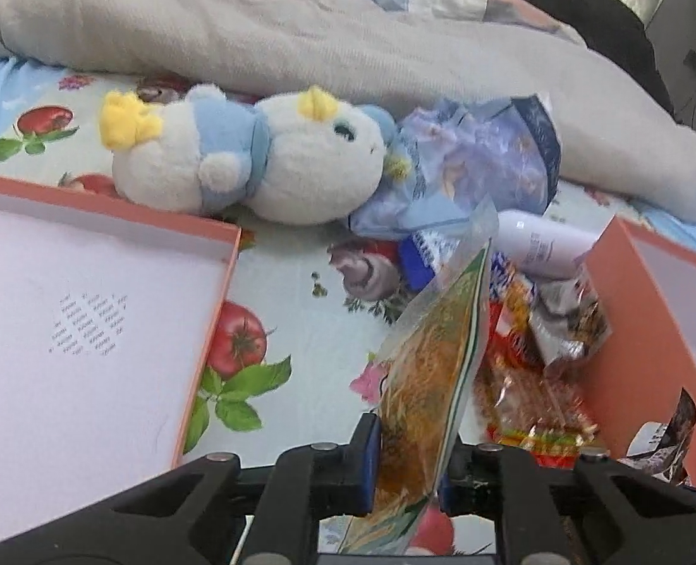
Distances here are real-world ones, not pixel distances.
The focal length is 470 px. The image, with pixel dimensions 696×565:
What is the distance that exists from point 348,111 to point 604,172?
0.48 m

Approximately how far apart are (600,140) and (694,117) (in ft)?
5.60

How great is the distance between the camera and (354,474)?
0.10 metres

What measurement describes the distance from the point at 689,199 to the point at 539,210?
50.1 cm

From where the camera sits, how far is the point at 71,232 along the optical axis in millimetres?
329

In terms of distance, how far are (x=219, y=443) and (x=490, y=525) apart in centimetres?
17.3

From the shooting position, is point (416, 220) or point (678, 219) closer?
point (416, 220)

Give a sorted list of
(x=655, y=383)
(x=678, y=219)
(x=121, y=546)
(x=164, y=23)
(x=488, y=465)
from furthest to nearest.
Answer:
(x=678, y=219) → (x=164, y=23) → (x=655, y=383) → (x=488, y=465) → (x=121, y=546)

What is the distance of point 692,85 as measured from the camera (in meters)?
1.67

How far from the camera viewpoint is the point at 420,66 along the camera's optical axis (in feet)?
1.91

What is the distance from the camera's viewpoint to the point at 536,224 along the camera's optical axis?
0.43 m

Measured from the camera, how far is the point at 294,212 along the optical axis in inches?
14.45

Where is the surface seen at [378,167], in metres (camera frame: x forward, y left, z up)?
(0.396, -0.024, 0.099)

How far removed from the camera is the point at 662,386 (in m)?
0.27

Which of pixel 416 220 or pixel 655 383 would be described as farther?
pixel 416 220

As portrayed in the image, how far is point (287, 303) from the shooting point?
1.151 feet

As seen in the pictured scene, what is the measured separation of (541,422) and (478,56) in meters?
0.64

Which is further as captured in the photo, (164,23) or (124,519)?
(164,23)

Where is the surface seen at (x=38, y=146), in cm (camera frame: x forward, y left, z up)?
(39.6, 32.3, 14.2)

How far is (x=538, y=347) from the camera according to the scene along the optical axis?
34.5 cm

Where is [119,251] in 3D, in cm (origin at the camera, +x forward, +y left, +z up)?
(33.0, 17.4, 2.5)

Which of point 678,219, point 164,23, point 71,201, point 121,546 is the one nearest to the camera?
point 121,546

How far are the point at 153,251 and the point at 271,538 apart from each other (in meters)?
0.31
